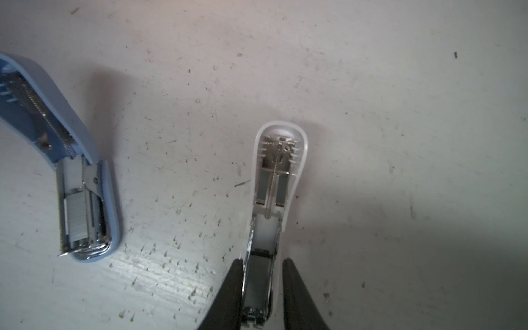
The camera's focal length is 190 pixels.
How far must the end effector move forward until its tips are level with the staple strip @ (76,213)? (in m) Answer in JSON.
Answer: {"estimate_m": 0.022}
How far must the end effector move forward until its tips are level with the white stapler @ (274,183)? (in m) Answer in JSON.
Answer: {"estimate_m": 0.031}
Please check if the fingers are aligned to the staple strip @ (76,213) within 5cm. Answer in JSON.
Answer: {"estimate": false}
